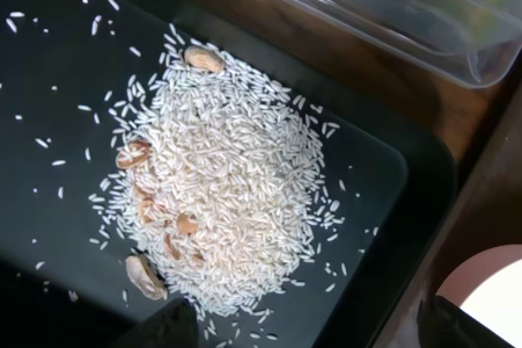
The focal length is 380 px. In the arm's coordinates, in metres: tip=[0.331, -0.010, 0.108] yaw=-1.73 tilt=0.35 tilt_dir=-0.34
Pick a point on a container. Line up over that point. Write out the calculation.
Container: at (453, 21)
Going straight down, the gripper lands at: (289, 224)
Error right in the picture ≈ 0.078 m
Error up in the picture ≈ 0.105 m
Picture right, in the arm's axes = (cos(yaw), sin(yaw)) = (cos(-1.73), sin(-1.73)) = (-0.159, -0.987)
Picture up, in the arm's axes = (-sin(yaw), cos(yaw)) = (0.987, -0.159)
Move = error right * picture right + error up * picture up = 0.078 * (-0.159, -0.987) + 0.105 * (0.987, -0.159) = (0.091, -0.094) m
New position = tip + move = (0.331, -0.010) + (0.091, -0.094) = (0.422, -0.104) m
Distance to move = sqrt(0.091^2 + (-0.094)^2) = 0.131 m
Lined up to begin with (within 0.02 m)? 0.131 >= 0.02, so no
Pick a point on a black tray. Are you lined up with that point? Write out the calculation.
Black tray: at (20, 324)
Going straight down, the gripper lands at: (289, 224)
Error right in the picture ≈ -0.140 m
Error up in the picture ≈ -0.051 m
Picture right, in the arm's axes = (cos(yaw), sin(yaw)) = (cos(-1.73), sin(-1.73)) = (-0.159, -0.987)
Picture up, in the arm's axes = (-sin(yaw), cos(yaw)) = (0.987, -0.159)
Move = error right * picture right + error up * picture up = -0.140 * (-0.159, -0.987) + (-0.051) * (0.987, -0.159) = (-0.028, 0.146) m
New position = tip + move = (0.331, -0.010) + (-0.028, 0.146) = (0.303, 0.136) m
Distance to move = sqrt((-0.028)^2 + 0.146^2) = 0.149 m
Lined up (within 0.02 m)? 0.149 >= 0.02, so no
